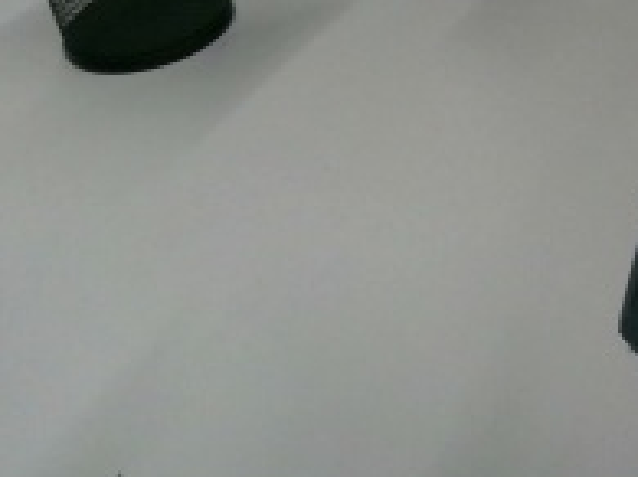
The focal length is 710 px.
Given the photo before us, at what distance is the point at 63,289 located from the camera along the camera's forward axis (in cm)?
21.3

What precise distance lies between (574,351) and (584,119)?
99 mm

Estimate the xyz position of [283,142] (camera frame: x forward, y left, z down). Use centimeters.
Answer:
(25.6, 1.4, -3.5)

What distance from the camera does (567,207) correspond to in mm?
214

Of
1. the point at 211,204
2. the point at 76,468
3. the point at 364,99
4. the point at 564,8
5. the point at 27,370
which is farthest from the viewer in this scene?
the point at 564,8

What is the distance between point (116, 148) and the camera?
26.6 centimetres

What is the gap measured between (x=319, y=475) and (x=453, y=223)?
0.09 meters

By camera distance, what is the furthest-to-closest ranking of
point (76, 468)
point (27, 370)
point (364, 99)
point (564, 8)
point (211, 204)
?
point (564, 8)
point (364, 99)
point (211, 204)
point (27, 370)
point (76, 468)

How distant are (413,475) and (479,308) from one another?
0.05 metres

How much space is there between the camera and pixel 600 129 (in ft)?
0.79

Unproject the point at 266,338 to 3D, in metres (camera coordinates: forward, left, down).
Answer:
(0.190, 0.014, 0.027)

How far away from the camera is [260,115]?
0.886 ft

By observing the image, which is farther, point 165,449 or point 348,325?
point 348,325

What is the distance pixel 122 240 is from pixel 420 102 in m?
0.12

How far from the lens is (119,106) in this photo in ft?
0.95

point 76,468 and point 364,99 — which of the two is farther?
point 364,99

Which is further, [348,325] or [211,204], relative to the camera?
[211,204]

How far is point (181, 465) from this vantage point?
0.16m

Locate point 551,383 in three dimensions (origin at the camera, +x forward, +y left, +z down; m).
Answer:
(0.170, -0.053, 0.034)

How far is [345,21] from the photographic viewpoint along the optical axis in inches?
12.50

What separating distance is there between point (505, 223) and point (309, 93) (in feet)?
0.33

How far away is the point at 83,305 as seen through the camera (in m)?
0.21

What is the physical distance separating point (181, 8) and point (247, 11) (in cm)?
3.9
